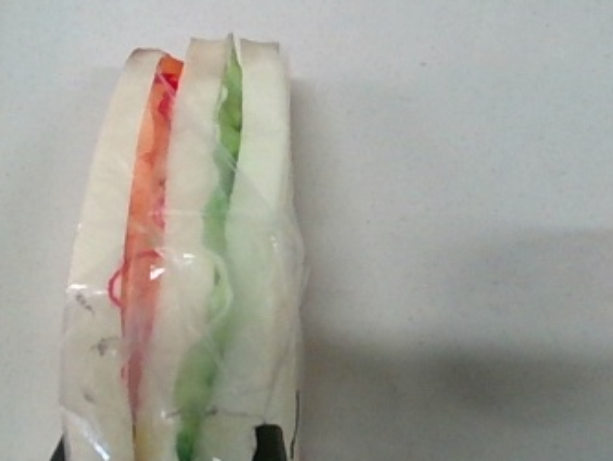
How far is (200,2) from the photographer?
0.727 feet

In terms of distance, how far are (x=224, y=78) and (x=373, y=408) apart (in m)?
0.121

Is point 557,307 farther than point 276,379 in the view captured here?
Yes

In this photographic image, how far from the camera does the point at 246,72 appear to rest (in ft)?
0.514

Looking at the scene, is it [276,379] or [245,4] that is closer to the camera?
[276,379]

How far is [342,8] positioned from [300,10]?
13 mm

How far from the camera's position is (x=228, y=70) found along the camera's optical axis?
0.156 metres

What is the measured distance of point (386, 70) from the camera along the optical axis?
223 millimetres

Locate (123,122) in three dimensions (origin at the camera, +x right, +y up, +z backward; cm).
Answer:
(-3.9, 2.3, -14.7)

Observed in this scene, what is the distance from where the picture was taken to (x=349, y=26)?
22.2cm

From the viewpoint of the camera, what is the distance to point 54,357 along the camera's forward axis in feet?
0.741

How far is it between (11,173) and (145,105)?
96 millimetres

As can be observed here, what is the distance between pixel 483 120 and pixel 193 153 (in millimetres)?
114

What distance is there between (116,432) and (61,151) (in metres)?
0.127

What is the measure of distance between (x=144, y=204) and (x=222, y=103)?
0.031m

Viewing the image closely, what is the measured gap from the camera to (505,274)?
226 mm

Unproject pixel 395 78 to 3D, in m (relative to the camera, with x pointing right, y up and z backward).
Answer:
(0.027, 0.047, -0.223)

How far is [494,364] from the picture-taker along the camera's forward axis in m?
0.227

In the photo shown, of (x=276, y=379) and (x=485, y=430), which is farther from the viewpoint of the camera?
(x=485, y=430)

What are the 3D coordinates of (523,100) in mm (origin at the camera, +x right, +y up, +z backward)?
(65, 40, -224)

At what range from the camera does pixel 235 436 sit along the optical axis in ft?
0.419
